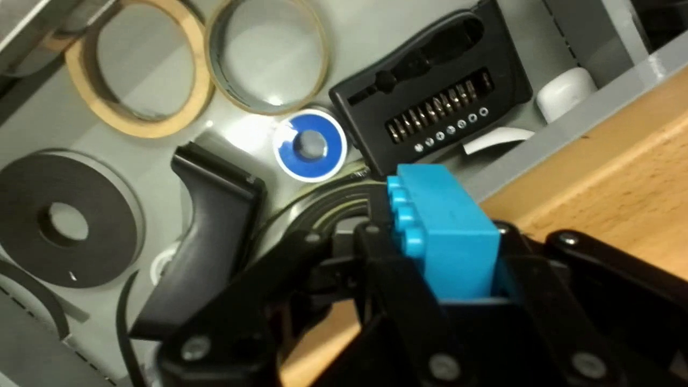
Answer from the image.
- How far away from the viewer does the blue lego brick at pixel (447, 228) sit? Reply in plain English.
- The depth is 116 mm.
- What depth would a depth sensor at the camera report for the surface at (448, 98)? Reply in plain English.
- It's roughly 258 mm from the lens.
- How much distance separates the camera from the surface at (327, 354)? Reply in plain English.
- 193 mm, roughly.
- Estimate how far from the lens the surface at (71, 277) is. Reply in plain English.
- It's 317 mm away.
